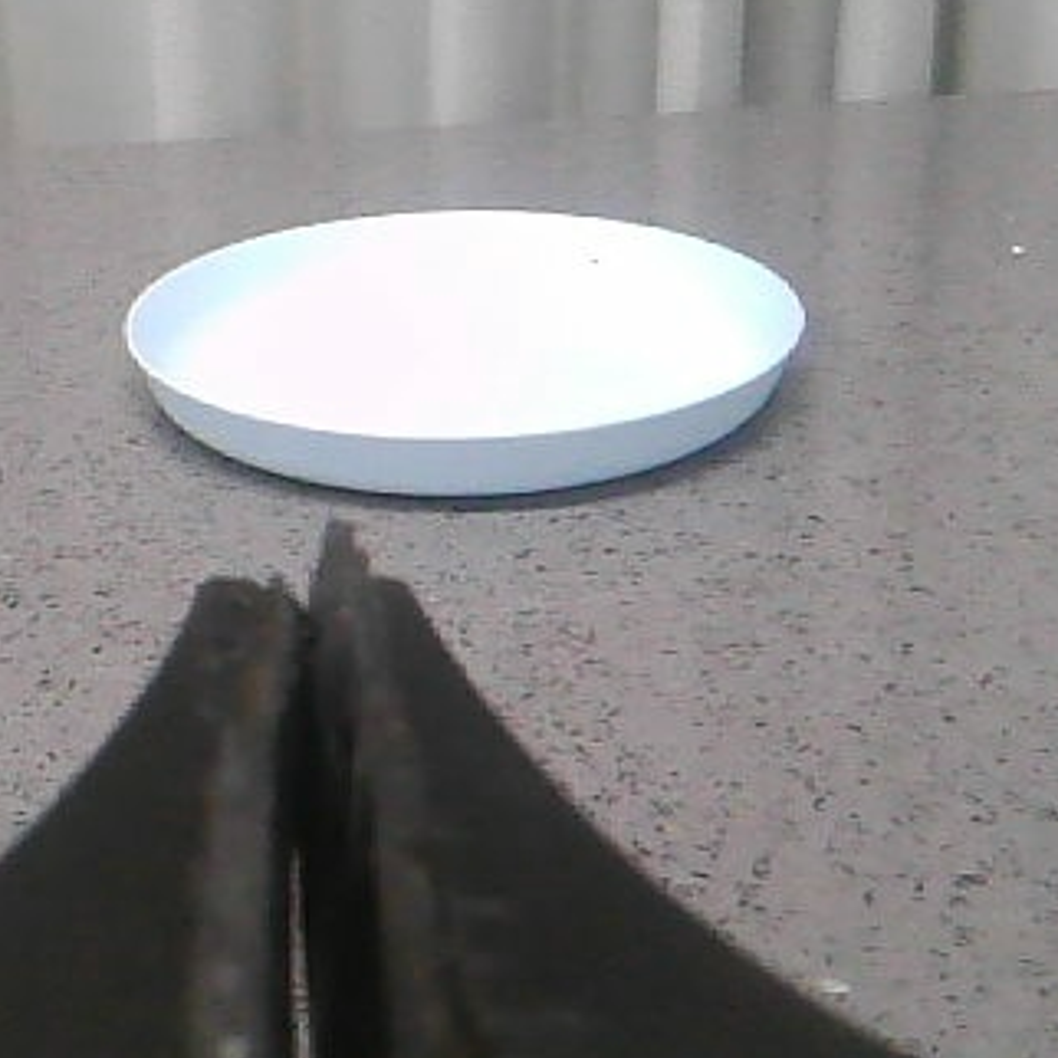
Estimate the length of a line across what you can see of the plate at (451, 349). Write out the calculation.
Physical size ≈ 17.4 cm
Opposite edges: (133, 353), (790, 353)
Apparent size = 790 − 133 = 657 px
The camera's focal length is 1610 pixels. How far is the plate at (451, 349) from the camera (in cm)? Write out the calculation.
Depth = focal length × physical size / apparent size = 1610 × 17.4 / 657 = 42.6 cm
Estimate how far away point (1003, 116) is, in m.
0.715
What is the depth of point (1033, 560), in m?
0.339
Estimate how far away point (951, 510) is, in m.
0.361
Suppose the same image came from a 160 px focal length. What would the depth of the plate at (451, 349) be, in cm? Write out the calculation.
Depth = focal length × physical size / apparent size = 160 × 17.4 / 657 = 4.2 cm
